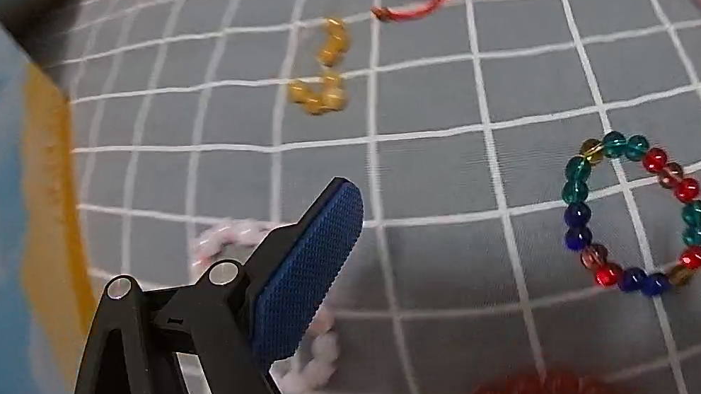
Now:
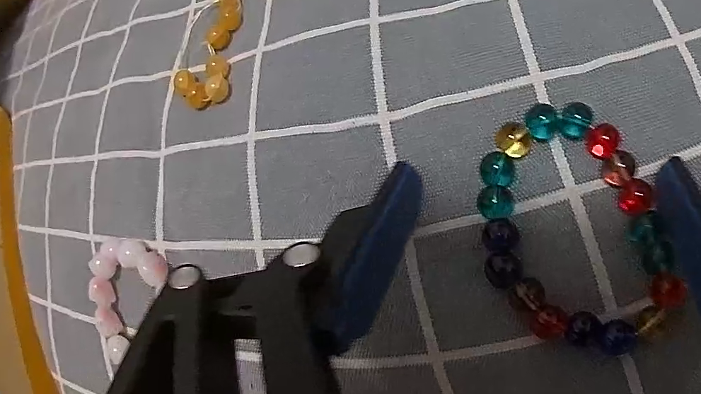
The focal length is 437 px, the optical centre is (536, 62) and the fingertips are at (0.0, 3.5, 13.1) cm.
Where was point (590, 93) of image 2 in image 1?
[638, 120]
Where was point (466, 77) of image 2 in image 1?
[549, 104]
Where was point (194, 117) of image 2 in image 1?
[308, 120]
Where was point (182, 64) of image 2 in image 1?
[291, 74]
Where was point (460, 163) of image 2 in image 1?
[548, 163]
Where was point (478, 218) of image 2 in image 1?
[561, 202]
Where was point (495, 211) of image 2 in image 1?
[576, 197]
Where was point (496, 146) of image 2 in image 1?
[579, 153]
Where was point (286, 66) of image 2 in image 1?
[399, 85]
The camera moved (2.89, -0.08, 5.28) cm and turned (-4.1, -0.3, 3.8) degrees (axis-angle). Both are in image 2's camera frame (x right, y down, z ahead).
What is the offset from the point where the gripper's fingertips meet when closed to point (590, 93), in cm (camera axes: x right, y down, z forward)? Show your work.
In image 1: (638, 120)
Lens distortion: small
With the camera's turn undone = (638, 120) rotated by (4.1, 0.3, -3.8) degrees = (642, 82)
Parallax in x = 642 - 590 = 52 px
Pixels from centre = 642 - 536 = 106 px
Depth = (focal length * move right - pixels from centre * move ahead) / parallax = (437 * 2.89 - 106 * 5.28) / 52 = (1262.93 - 559.68) / 52 = 703.25 / 52 = 13.5 cm
Right of the camera = (x - centre x) * depth / focal length = (590 - 536) * 13.5 / 437 = 1.7 cm
Down from the camera = (y - centre y) * depth / focal length = (93 - 62) * 13.5 / 437 = 1.0 cm
From the fingertips = (right, down, depth) - fingertips = (1.7, 1.0, 13.5) - (0.0, 3.5, 13.1) = (1.7, -2.5, 0.4) cm
Between the fingers? no
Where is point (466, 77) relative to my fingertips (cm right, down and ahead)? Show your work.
In image 1: (549, 104)
Lens distortion: small
With the camera's turn undone = (549, 104) rotated by (4.1, 0.3, -3.8) degrees = (553, 72)
Parallax in x = 553 - 466 = 87 px
Pixels from centre = 553 - 536 = 17 px
Depth = (focal length * move right - pixels from centre * move ahead) / parallax = (437 * 2.89 - 17 * 5.28) / 87 = (1262.93 - 89.76) / 87 = 1173.17 / 87 = 13.5 cm
Right of the camera = (x - centre x) * depth / focal length = (466 - 536) * 13.5 / 437 = -2.2 cm
Down from the camera = (y - centre y) * depth / focal length = (77 - 62) * 13.5 / 437 = 0.5 cm
From the fingertips = (right, down, depth) - fingertips = (-2.2, 0.5, 13.5) - (0.0, 3.5, 13.1) = (-2.2, -3.0, 0.4) cm
Between the fingers? no
